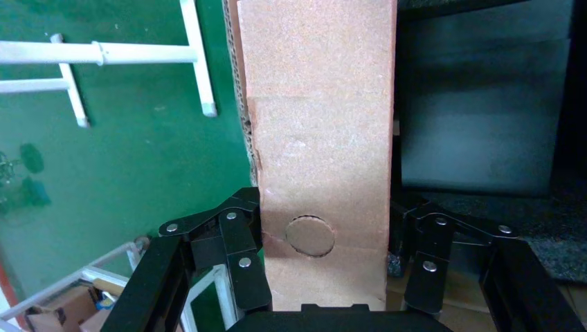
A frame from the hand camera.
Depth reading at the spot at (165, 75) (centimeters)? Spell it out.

one hundred forty-two centimetres

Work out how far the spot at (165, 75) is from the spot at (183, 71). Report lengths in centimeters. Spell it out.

twelve centimetres

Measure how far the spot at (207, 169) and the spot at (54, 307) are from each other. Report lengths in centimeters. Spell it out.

ninety centimetres

